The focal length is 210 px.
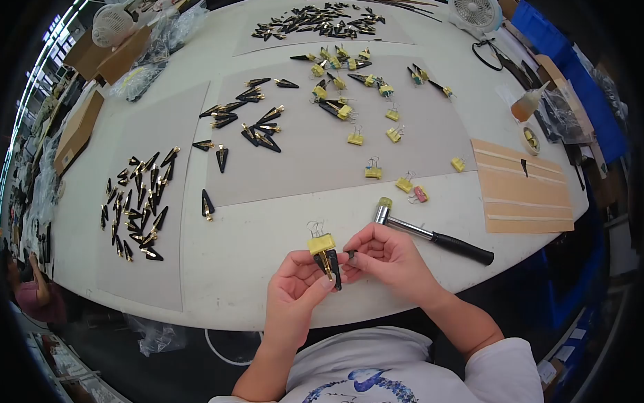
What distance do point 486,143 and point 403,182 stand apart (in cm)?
26.7

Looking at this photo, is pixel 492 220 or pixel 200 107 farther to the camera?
pixel 200 107

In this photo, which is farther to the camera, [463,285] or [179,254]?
[179,254]

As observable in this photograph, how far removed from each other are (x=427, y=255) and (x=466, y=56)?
0.689 metres

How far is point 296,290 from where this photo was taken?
0.250m

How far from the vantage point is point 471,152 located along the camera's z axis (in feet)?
1.182

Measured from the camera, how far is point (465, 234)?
1.020 feet

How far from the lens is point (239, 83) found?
43.2 cm

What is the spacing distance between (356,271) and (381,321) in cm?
21.7

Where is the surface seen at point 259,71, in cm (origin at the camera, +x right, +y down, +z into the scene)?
(-15.3, -32.1, 44.2)

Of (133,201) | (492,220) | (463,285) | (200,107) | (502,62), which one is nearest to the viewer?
(463,285)

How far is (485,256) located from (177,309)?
55.0cm

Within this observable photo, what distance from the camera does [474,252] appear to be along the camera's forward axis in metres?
0.289

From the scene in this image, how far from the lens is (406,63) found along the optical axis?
44.4 cm

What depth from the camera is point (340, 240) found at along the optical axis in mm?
313

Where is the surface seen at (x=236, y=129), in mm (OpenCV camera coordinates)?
(-171, -144, 388)

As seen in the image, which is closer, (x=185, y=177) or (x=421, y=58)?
(x=185, y=177)

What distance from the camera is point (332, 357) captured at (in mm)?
325

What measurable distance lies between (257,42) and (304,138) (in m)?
0.413

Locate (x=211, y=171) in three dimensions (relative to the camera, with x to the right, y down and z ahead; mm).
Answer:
(-207, -57, 360)

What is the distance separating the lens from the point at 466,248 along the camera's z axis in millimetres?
292

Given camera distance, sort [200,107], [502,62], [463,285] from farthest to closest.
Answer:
[502,62], [200,107], [463,285]

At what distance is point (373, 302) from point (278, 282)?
146 mm
